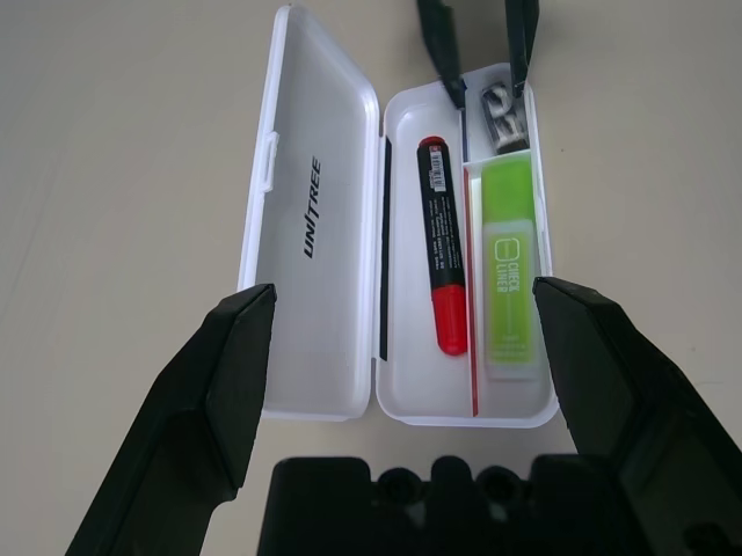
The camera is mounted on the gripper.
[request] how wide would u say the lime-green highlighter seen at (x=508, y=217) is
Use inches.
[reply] 1.0 in
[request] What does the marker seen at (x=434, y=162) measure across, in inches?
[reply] 0.7 in
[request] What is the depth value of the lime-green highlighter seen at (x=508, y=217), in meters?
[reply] 0.235 m
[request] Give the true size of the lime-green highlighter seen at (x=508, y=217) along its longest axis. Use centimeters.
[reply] 11.6 cm
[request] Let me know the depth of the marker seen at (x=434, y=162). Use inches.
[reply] 10.1 in
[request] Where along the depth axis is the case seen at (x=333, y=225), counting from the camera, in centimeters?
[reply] 23.7 cm
